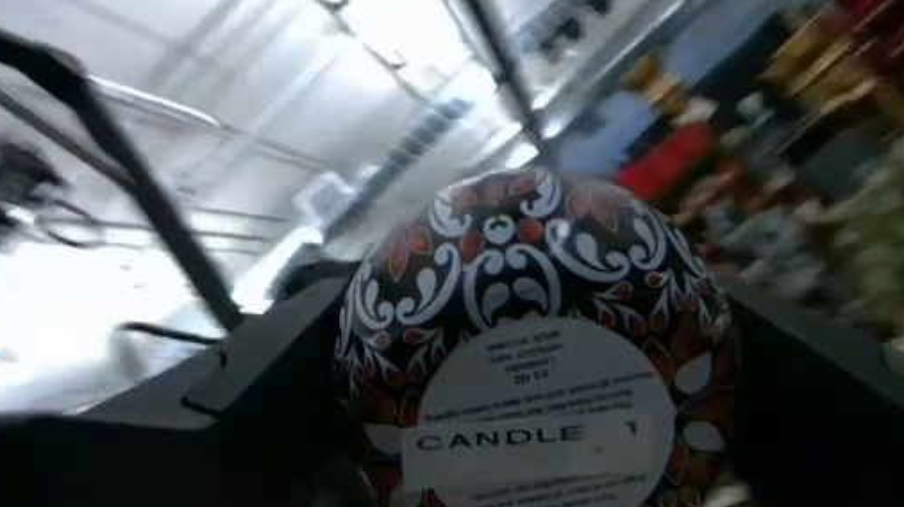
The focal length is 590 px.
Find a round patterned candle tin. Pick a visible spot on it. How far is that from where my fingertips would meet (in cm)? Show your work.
Where the fingertips would meet: pixel (521, 298), depth ≈ 10.9 cm
Round patterned candle tin: pixel (533, 340), depth ≈ 7.5 cm
Ahead = object depth − fingertip depth = 7.5 − 10.9 = -3.4 cm
Right of the fingertips ≈ -0.2 cm
Down from the fingertips ≈ 0.0 cm
Total distance = √(ahead² + right² + down²) = √((-3.4)² + (-0.2)² + 0.0²) = 3.4 cm
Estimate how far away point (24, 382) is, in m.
3.018
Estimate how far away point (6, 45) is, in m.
0.734
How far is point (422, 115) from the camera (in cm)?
412.2
